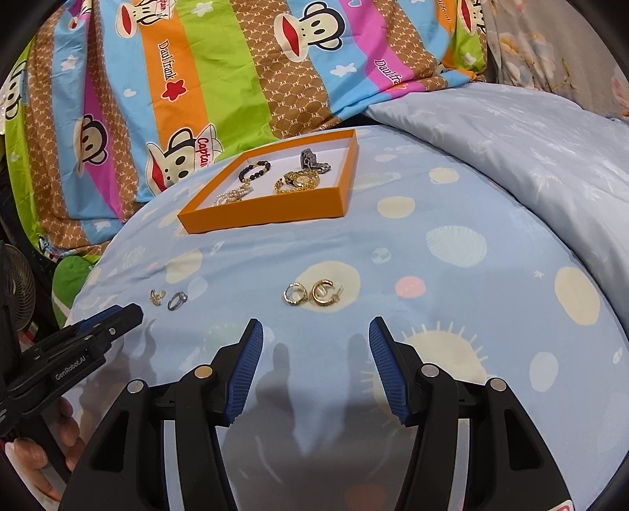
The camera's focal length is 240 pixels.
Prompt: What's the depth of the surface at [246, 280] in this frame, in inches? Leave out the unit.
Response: 8

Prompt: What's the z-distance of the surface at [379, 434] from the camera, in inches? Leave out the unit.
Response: 4

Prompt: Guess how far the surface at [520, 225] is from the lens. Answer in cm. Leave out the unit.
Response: 16

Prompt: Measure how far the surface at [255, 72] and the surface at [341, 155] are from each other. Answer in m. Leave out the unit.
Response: 0.36

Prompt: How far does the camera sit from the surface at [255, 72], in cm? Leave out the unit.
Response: 44

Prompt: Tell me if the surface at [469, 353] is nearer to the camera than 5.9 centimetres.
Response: nope

